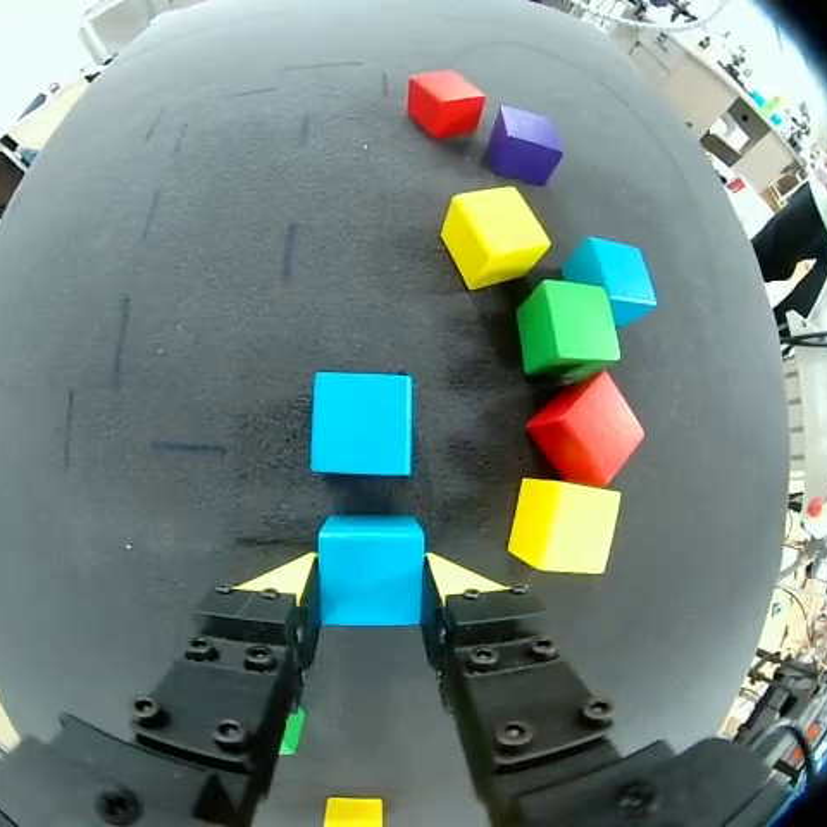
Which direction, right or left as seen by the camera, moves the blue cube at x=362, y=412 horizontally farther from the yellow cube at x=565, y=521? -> left
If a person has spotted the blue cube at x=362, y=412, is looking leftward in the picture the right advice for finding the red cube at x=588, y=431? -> no
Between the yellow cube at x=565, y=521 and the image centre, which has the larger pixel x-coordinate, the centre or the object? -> the object
